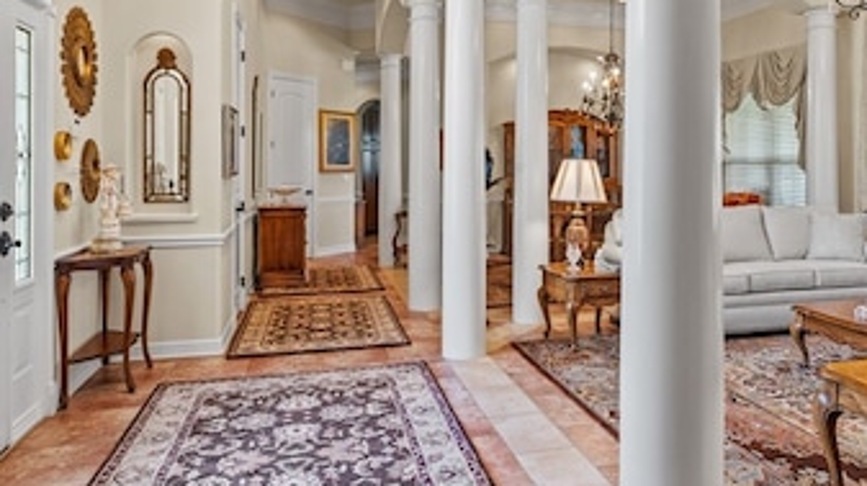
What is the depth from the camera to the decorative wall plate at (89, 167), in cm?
417.6
